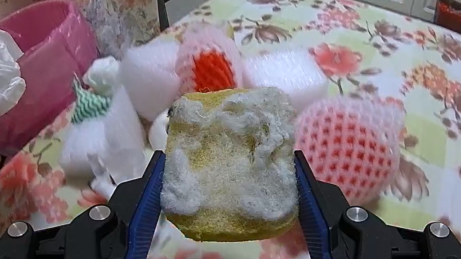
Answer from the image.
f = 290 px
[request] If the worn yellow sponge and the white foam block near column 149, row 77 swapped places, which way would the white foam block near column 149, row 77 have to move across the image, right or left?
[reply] Right
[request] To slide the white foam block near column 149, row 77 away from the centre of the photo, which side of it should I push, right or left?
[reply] Right
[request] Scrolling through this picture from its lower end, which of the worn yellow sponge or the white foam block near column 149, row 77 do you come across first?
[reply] The worn yellow sponge
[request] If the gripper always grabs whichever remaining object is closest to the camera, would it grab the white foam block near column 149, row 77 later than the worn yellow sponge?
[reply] Yes
